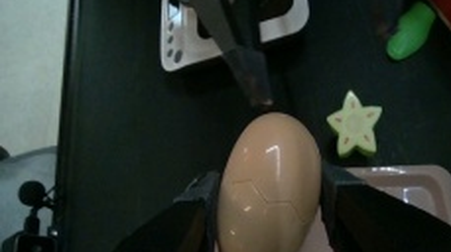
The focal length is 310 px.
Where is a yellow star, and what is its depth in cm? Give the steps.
Position in the image: (355, 123)
Opposite edges: (327, 121), (372, 127)
Size in pixels = √((372 − 327)² + (127 − 121)²) = 45 px
Physical size ≈ 3.9 cm
Distance from the camera = focal length × physical size / size in pixels = 310 × 3.9 / 45 = 26.9 cm
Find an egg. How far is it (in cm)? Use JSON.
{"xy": [274, 195], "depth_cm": 11.3}
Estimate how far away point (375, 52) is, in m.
0.33
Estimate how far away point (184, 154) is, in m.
0.35
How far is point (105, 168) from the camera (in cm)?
37.7
